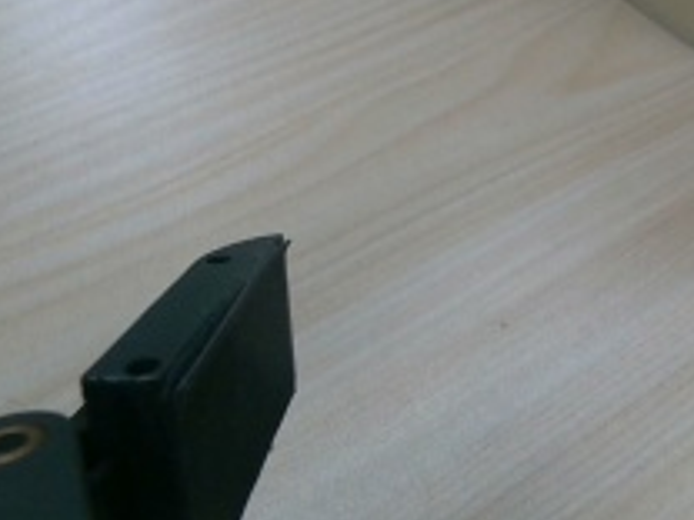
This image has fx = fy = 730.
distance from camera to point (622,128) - 215 mm
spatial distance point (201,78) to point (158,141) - 28 mm
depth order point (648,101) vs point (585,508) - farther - point (648,101)
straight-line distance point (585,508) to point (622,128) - 118 mm
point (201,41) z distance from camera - 246 mm
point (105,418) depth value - 72 mm
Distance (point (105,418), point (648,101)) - 202 mm
